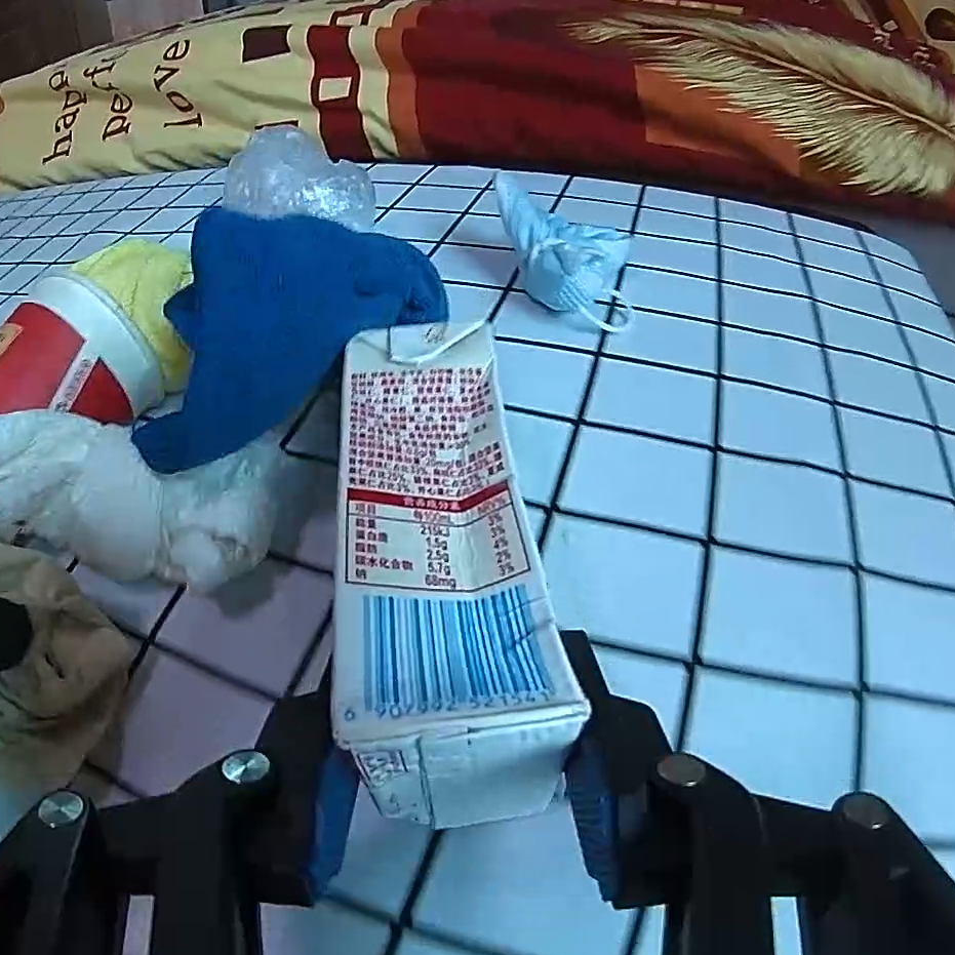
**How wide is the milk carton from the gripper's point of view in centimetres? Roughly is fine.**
3

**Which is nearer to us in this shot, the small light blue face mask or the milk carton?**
milk carton

